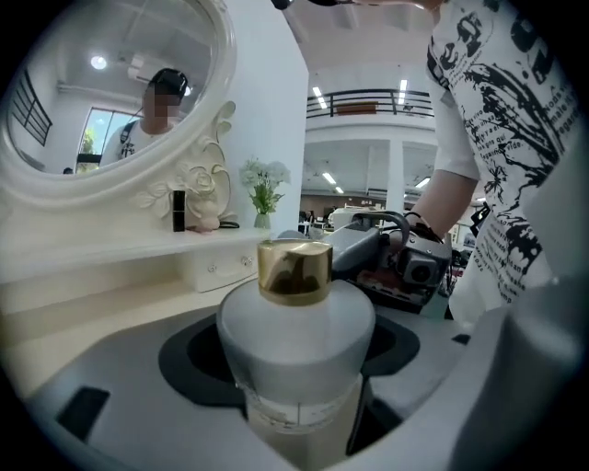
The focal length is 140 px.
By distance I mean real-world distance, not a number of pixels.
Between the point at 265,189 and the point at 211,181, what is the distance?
12.8cm

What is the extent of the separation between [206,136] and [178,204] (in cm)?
16.7

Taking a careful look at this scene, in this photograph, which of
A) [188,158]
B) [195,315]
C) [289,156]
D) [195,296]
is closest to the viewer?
[195,315]

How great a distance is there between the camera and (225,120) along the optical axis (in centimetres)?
25.9

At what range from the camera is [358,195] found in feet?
13.116

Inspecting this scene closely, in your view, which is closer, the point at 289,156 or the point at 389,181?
the point at 289,156

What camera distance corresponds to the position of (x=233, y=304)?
79mm

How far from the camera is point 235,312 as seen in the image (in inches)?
2.88

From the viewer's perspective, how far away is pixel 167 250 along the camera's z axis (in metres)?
0.132

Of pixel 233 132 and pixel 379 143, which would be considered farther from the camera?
pixel 379 143

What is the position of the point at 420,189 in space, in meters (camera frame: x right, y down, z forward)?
(3.865, -1.421, 3.307)

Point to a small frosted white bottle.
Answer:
[296,350]

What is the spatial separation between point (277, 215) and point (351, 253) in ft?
1.844

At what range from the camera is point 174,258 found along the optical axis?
228mm

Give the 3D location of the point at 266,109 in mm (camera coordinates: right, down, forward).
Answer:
(-106, -471, 412)

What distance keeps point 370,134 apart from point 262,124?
2.466 meters

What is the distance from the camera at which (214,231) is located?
9.81 inches

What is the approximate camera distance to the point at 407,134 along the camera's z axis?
167.7 centimetres
